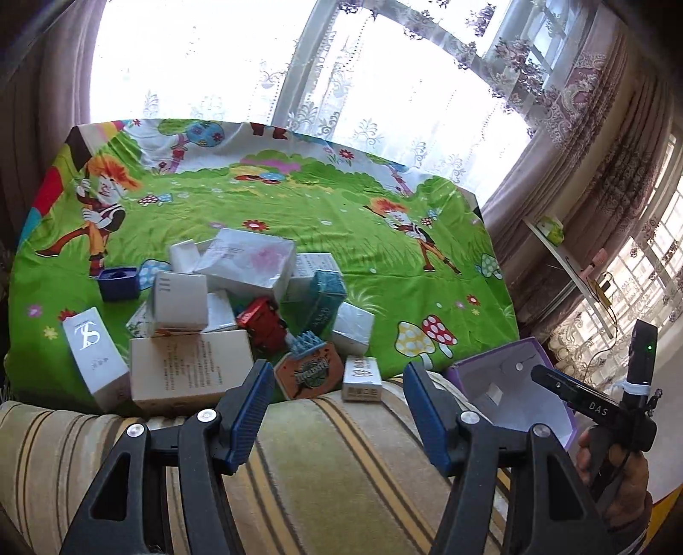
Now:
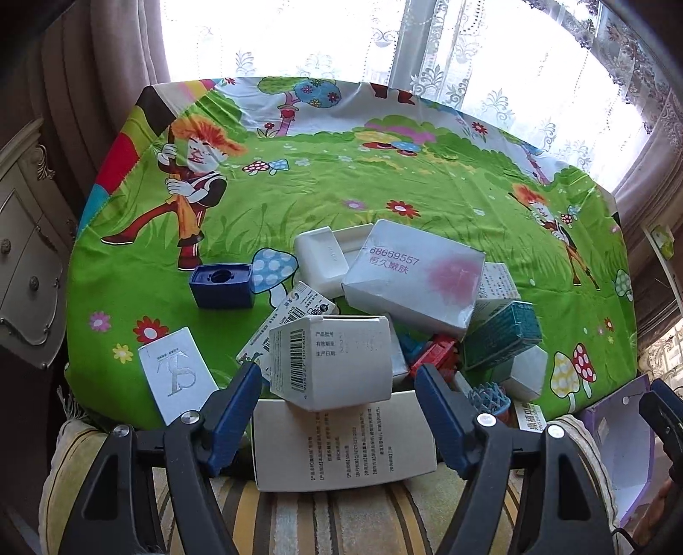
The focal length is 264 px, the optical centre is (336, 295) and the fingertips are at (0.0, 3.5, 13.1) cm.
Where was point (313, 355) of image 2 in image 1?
[157, 290]
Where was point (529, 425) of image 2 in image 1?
[356, 371]
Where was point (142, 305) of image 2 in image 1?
[64, 300]
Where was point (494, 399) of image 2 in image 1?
[307, 340]
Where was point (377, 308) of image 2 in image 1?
[216, 287]
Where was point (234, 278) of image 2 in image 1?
[126, 276]
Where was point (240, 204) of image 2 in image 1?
[134, 229]
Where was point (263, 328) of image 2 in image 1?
[143, 306]
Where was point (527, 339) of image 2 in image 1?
[328, 293]
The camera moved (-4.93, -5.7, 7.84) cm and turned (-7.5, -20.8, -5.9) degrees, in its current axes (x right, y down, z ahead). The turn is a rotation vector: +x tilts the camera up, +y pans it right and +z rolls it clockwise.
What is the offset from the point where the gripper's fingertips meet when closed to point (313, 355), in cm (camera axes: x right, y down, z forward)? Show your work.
In image 1: (157, 290)
Lens distortion: large, but it mostly cancels out here
With the camera's turn undone = (157, 290) rotated by (7.5, 20.8, 5.9) degrees = (275, 247)
Parallax in y = 247 - 355 = -108 px
Pixels from centre = 247 - 295 = -48 px
Depth = (focal length * move down - pixels from centre * move ahead) / parallax = (264 * (-5.7) - (-48) * 7.84) / (-108) = (-1504.8 - (-376.32)) / (-108) = -1128.48 / (-108) = 10.4 cm
Right of the camera = (x - centre x) * depth / focal length = (313 - 336) * 10.4 / 264 = -0.9 cm
Down from the camera = (y - centre y) * depth / focal length = (355 - 295) * 10.4 / 264 = 2.4 cm
From the fingertips = (right, down, depth) - fingertips = (-0.9, 2.4, 10.4) - (0.0, 3.5, 13.1) = (-0.9, -1.1, -2.7) cm
Between the fingers? maybe
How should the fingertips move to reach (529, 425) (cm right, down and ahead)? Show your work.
In image 1: (356, 371)
Lens distortion: too large to triangulate
Depth by eye: about 13.9 cm
Right of the camera: about 14.4 cm
Down from the camera: about 9.7 cm
From the fingertips = (right, down, depth) - fingertips = (14.4, 9.7, 13.9) - (0.0, 3.5, 13.1) = (14.4, 6.2, 0.8) cm
Between the fingers? no
